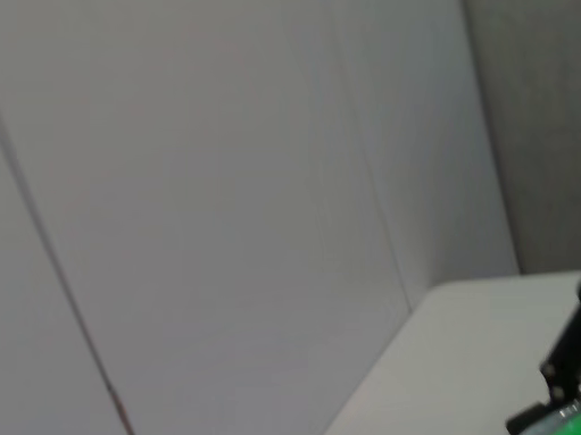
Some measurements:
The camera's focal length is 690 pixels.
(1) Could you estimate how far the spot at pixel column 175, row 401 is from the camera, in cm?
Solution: 45.3
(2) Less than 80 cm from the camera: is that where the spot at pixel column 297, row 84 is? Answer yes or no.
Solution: Yes.
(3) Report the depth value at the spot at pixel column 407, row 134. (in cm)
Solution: 74.7
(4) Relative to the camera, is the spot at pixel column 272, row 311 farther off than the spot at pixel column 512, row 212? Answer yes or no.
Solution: No.
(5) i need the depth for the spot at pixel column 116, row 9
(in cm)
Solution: 44.2
